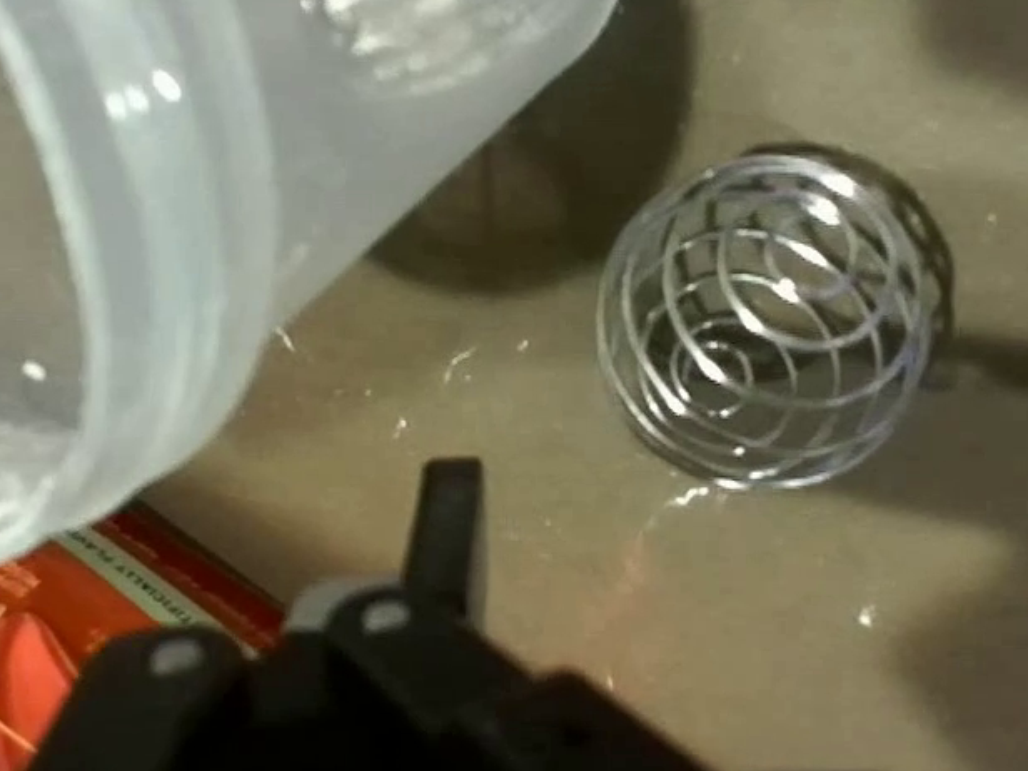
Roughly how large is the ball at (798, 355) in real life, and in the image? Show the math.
True size ~ 6.3 cm
Edge pixels: (703, 172), (856, 465)
Size in pixels = sqrt((856 - 703)**2 + (465 - 172)**2) = 331 px
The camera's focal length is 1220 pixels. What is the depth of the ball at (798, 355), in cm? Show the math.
Distance from the camera = focal length * true size / size in pixels = 1220 * 6.3 / 331 = 23.2 cm
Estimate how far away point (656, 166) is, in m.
0.219
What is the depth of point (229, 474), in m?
0.314
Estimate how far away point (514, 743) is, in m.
0.092
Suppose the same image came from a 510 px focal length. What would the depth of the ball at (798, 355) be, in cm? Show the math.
Distance from the camera = focal length * true size / size in pixels = 510 * 6.3 / 331 = 9.7 cm
